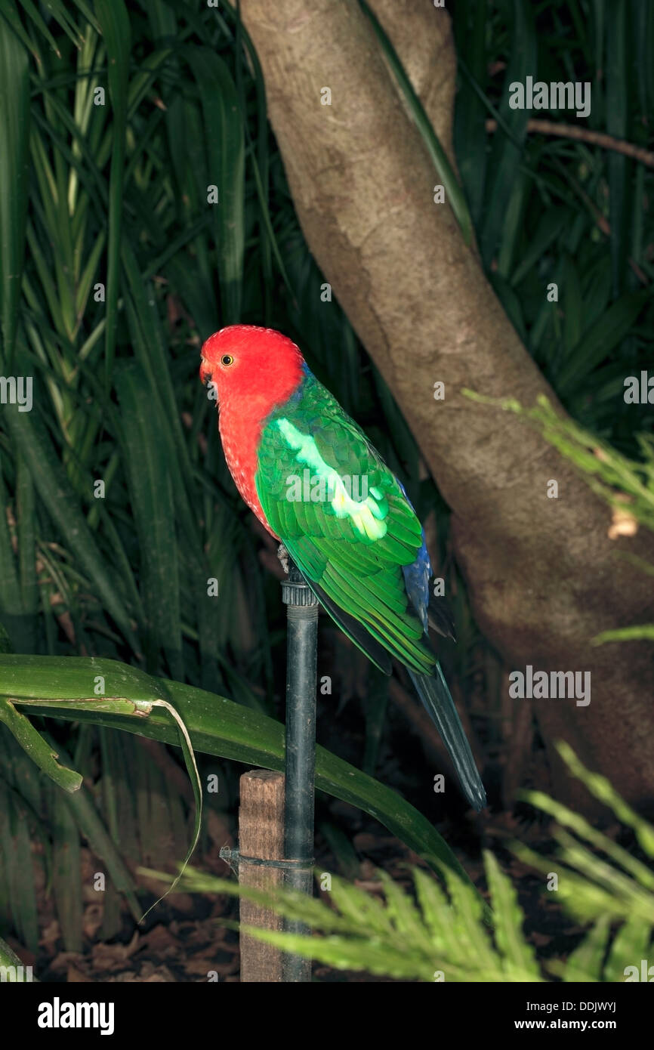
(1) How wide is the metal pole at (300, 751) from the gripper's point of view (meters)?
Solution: 0.018 m
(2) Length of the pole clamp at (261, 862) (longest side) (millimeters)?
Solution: 72 mm
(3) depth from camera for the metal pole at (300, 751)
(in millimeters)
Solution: 1040 mm
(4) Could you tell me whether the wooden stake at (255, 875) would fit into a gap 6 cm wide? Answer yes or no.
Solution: yes
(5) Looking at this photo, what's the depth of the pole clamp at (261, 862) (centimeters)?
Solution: 110.8 cm
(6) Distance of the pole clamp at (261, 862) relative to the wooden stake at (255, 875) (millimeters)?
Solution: 22 mm
